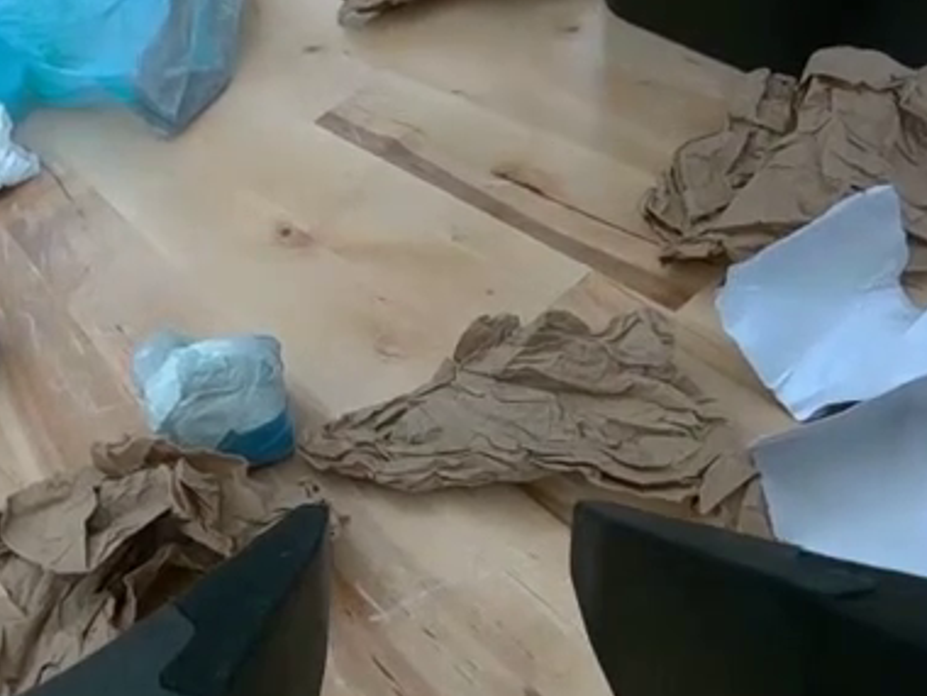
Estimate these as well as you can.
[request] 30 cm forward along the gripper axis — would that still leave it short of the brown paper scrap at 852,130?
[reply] No.
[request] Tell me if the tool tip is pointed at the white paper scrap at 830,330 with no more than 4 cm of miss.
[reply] No.
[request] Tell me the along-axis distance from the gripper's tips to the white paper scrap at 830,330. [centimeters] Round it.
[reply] About 10 cm.
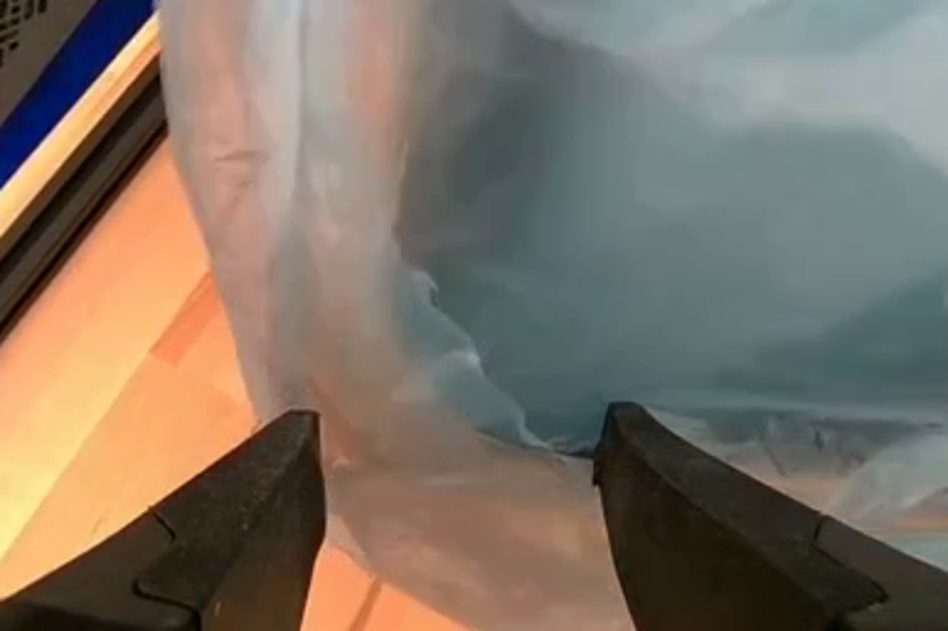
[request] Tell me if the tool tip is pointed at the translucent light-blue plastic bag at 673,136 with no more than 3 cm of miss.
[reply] No.
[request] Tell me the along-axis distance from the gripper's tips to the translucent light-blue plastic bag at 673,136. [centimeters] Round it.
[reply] About 1 cm.
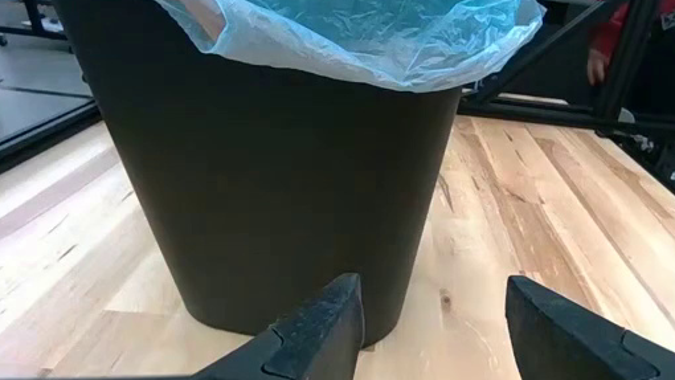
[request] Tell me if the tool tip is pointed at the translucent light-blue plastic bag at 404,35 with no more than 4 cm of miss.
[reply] No.
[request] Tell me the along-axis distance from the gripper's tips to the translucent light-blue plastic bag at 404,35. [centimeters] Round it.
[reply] About 7 cm.
